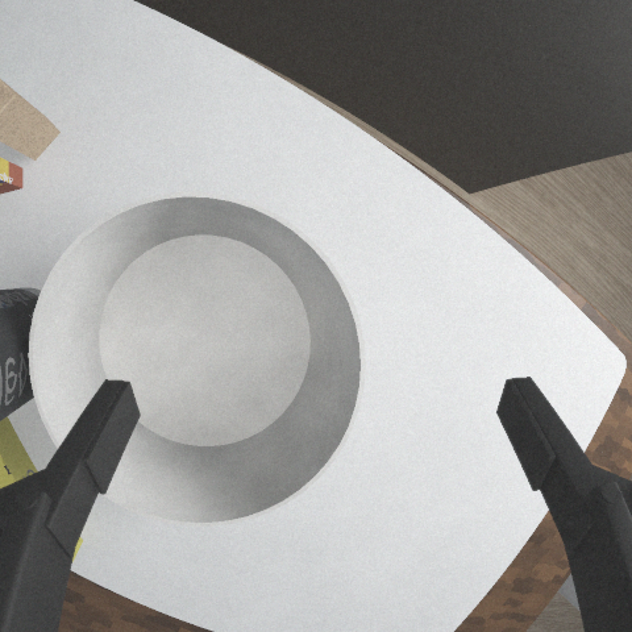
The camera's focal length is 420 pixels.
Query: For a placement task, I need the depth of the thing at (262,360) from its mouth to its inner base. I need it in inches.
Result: 2.6 inches.
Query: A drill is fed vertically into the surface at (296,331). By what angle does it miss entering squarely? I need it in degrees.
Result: 0 degrees.
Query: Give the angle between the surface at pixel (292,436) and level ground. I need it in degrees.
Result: 81 degrees.
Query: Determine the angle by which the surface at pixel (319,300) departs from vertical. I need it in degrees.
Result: 9 degrees.
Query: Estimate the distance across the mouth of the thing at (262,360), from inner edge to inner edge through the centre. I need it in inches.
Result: 5.4 inches.
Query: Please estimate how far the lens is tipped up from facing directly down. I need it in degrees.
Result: 12 degrees.
